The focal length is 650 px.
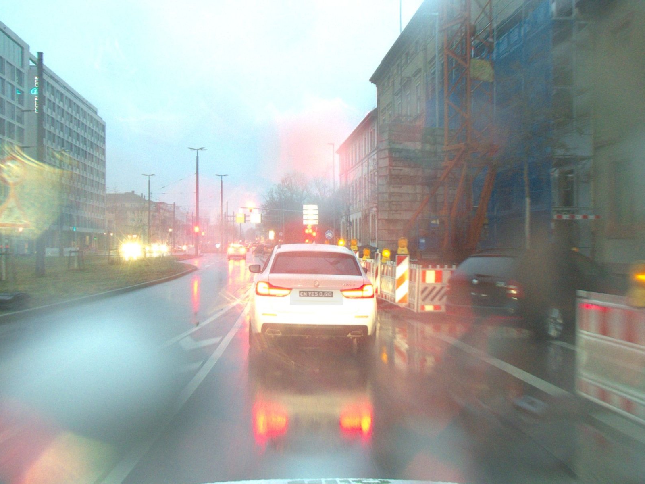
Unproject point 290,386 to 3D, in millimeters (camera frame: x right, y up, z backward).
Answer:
(-398, -1714, -8131)

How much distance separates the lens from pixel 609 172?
65.7 ft

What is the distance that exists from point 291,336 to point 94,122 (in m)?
7.21

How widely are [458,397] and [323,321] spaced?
6.72m

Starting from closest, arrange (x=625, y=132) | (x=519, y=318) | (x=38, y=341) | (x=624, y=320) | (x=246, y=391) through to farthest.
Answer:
(x=624, y=320), (x=246, y=391), (x=519, y=318), (x=38, y=341), (x=625, y=132)

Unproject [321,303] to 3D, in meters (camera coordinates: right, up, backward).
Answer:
(-0.02, -0.74, -8.25)

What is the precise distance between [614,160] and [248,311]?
50.4ft

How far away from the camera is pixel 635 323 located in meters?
5.60

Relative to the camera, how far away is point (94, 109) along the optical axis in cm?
1292

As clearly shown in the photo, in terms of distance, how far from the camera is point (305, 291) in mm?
8240

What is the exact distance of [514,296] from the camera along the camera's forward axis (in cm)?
1062

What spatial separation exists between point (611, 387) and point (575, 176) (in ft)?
49.7

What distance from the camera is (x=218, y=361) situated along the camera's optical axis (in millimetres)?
8110

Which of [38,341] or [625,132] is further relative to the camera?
[625,132]

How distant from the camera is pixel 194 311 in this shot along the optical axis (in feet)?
26.6

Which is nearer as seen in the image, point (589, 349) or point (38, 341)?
point (589, 349)

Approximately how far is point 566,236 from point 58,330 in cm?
1418

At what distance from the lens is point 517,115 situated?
16.0m

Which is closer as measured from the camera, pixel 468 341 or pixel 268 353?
pixel 268 353

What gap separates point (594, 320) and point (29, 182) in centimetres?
1059

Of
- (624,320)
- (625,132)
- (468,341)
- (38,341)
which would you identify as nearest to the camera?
(624,320)

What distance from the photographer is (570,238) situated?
22434 millimetres

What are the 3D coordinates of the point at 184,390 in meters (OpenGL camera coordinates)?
(-1.48, -1.51, -6.92)
